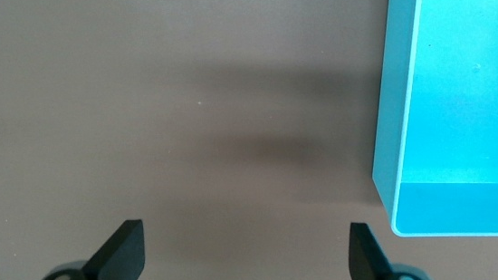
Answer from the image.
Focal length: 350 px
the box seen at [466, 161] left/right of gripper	right
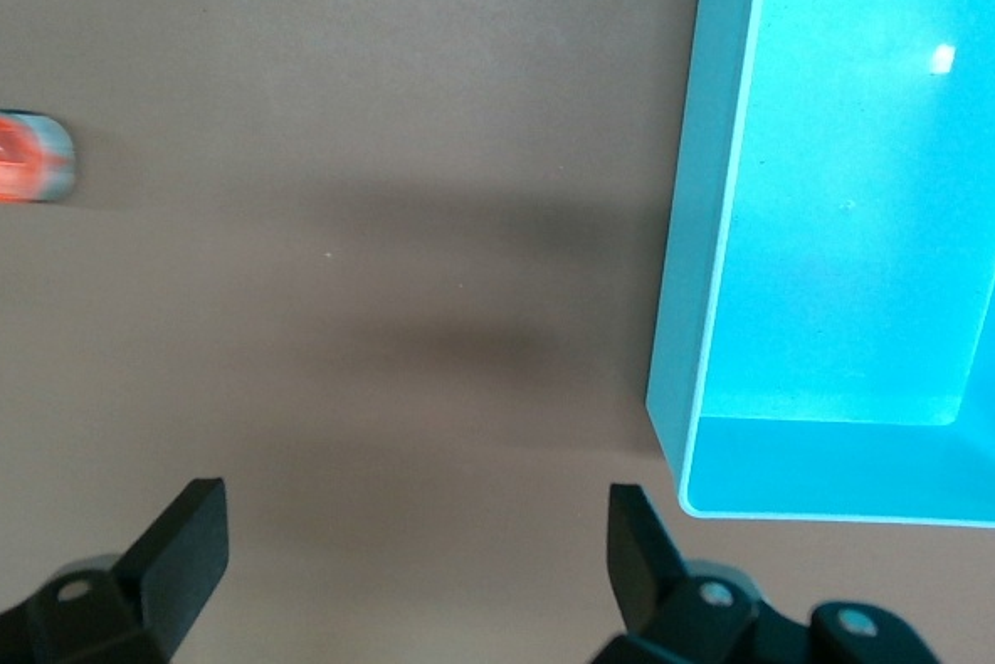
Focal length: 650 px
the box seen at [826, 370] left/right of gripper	right
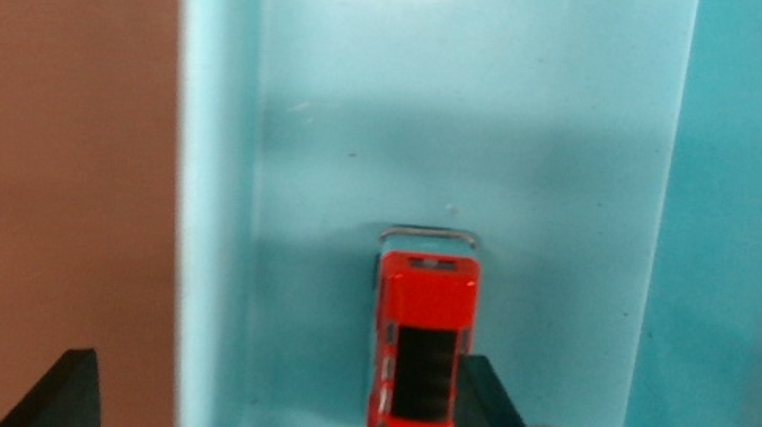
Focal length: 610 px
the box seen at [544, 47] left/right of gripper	right
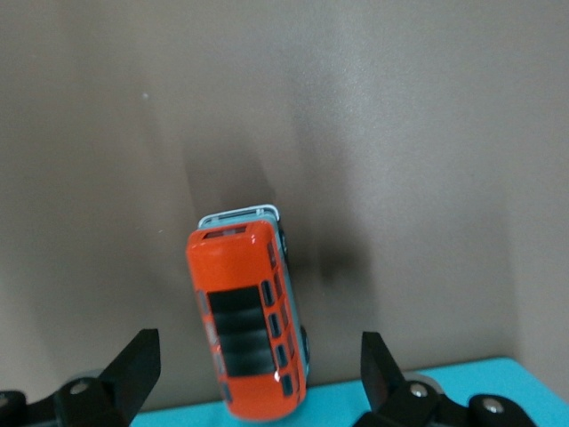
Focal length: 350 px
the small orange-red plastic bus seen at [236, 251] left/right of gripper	left
